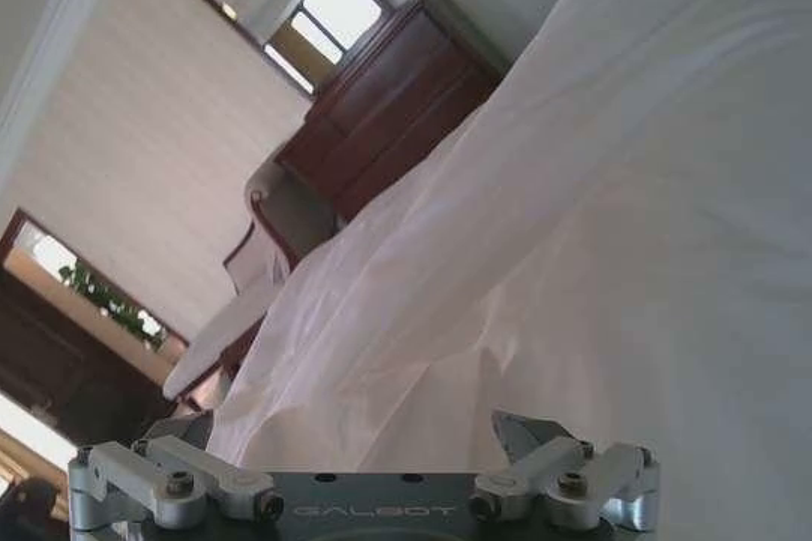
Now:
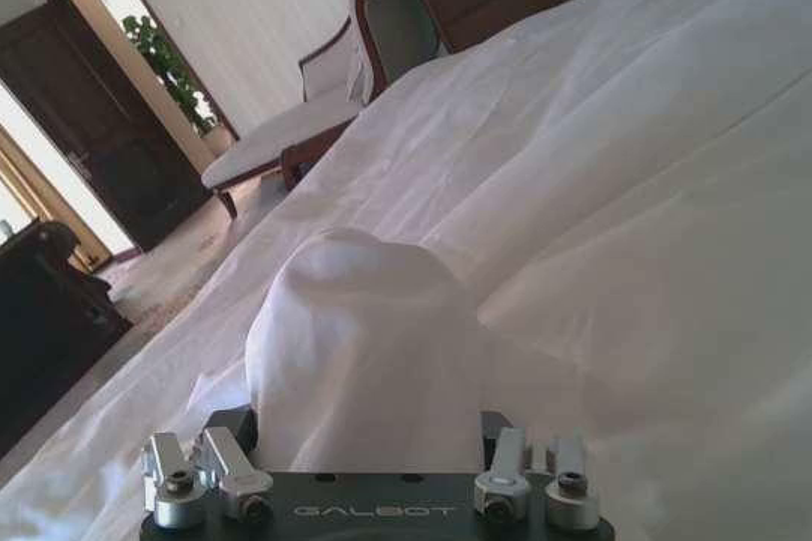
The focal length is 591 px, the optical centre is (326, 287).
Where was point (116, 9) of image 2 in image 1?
[50, 264]
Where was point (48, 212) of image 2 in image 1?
[23, 471]
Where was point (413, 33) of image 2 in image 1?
[309, 214]
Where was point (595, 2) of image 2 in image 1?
[411, 180]
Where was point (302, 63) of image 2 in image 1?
[226, 263]
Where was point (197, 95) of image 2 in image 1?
[141, 315]
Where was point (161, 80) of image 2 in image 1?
[104, 312]
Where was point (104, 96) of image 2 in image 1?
[55, 344]
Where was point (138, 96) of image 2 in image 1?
[87, 334]
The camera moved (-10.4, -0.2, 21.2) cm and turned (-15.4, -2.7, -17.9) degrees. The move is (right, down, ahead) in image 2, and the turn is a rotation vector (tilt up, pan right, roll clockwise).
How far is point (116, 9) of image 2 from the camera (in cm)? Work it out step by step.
Match in image 1: (50, 264)
Lens distortion: small
With the camera's turn undone = (50, 264) rotated by (15.4, 2.7, 17.9) degrees = (112, 18)
Shift in y = 18 - 9 = 9 px, too small to triangulate
Depth ≈ 450.0 cm
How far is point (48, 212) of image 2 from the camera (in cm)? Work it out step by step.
Match in image 1: (23, 471)
Lens distortion: small
With the camera's turn undone = (23, 471) rotated by (15.4, 2.7, 17.9) degrees = (48, 215)
Shift in y = 215 - 212 = 3 px, too small to triangulate
Depth ≈ 466.0 cm
